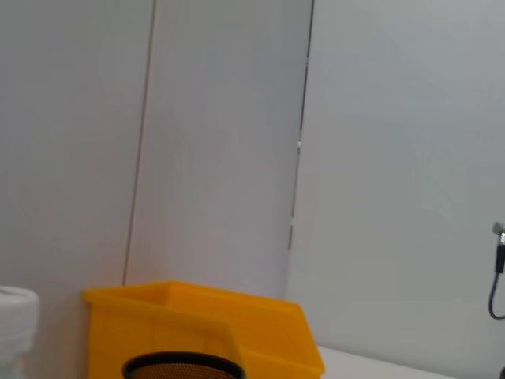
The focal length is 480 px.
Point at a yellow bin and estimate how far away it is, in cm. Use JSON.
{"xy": [262, 333], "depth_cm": 52.7}
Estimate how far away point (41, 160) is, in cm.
44.5
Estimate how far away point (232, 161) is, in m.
0.711
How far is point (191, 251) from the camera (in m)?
0.642
